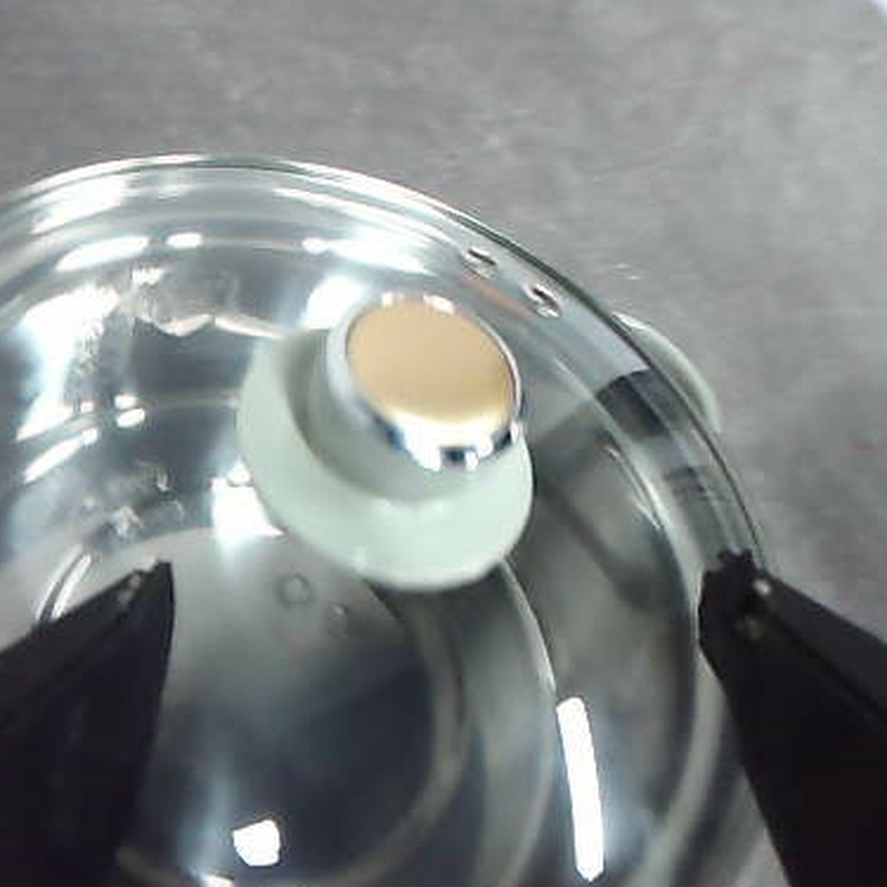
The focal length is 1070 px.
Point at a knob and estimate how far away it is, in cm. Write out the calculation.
Position in the image: (403, 426)
Endpoints: (340, 322), (452, 583)
Apparent size = sqrt((452 - 340)^2 + (583 - 322)^2) = 284 px
Actual size ≈ 6.1 cm
Distance from the camera = focal length * actual size / apparent size = 1070 * 6.1 / 284 = 23.0 cm
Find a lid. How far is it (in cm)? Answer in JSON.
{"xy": [95, 422], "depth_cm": 31.9}
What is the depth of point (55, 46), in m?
0.54
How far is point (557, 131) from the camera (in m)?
0.66
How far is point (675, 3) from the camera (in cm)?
83.4
